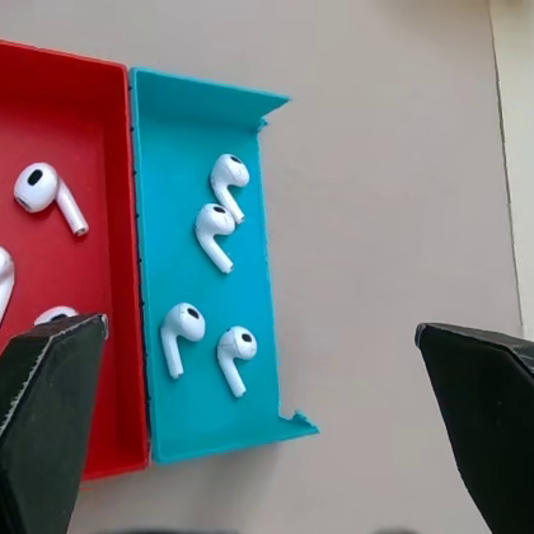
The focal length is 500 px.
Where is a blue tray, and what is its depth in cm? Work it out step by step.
Location: (200, 268)
Endpoints: (210, 81), (235, 449)
Apparent size = sqrt((235 - 210)^2 + (449 - 81)^2) = 369 px
Actual size: about 15.0 cm
Distance from the camera = focal length * actual size / apparent size = 500 * 15.0 / 369 = 20.3 cm
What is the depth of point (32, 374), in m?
0.069
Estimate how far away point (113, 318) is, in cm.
20.0
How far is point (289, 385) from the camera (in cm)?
24.1
